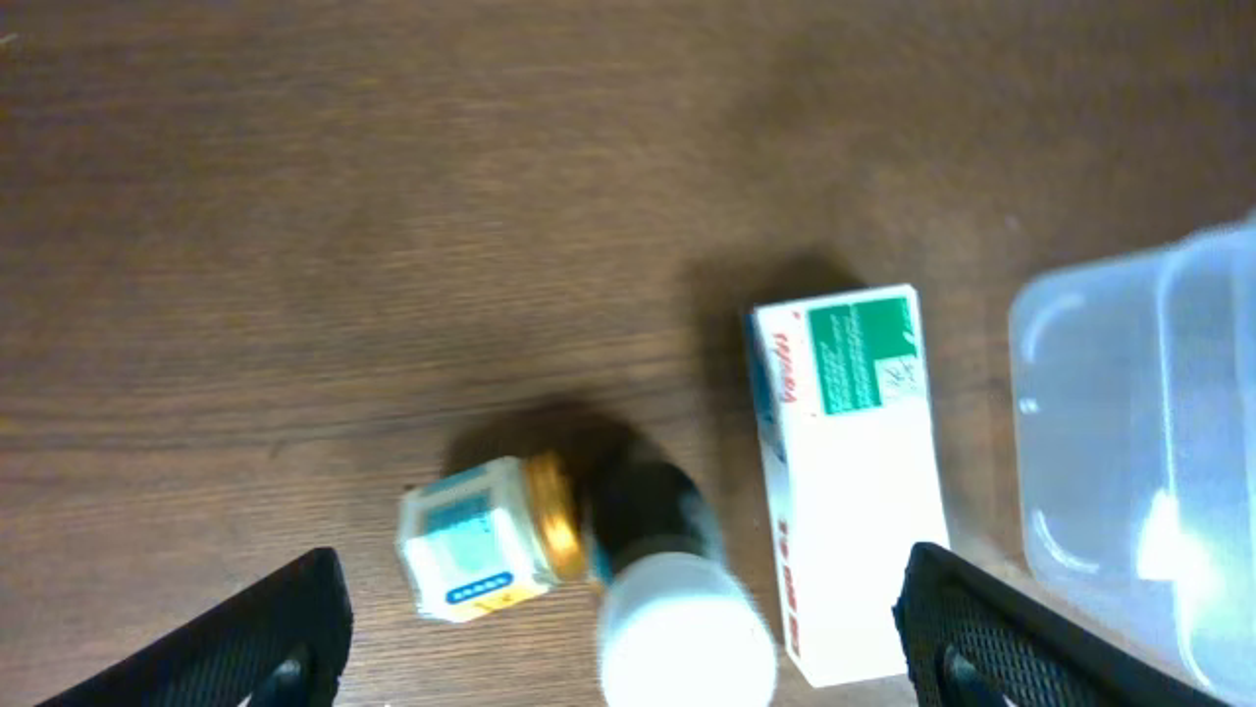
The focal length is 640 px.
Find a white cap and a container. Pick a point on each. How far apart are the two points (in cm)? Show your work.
White cap: pixel (687, 649), depth ≈ 10.9 cm
Container: pixel (1135, 323), depth ≈ 17.3 cm
Offset in the image plane ≈ 14.2 cm
Depth offset = 17.3 - 10.9 = 6.4 cm
Total distance = sqrt(offset in the image plane^2 + depth offset^2) = sqrt(14.2^2 + 6.4^2) = 15.6 cm
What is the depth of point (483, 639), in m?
0.218
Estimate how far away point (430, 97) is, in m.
0.217
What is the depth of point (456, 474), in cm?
19.8
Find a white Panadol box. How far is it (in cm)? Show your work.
Pixel: (838, 380)
Edge pixels: (771, 497), (936, 476)
Size in the image = sqrt((936 - 771)^2 + (497 - 476)^2) = 166 px
Real size ≈ 5.1 cm
Depth = focal length * real size / size in the image = 640 * 5.1 / 166 = 19.7 cm
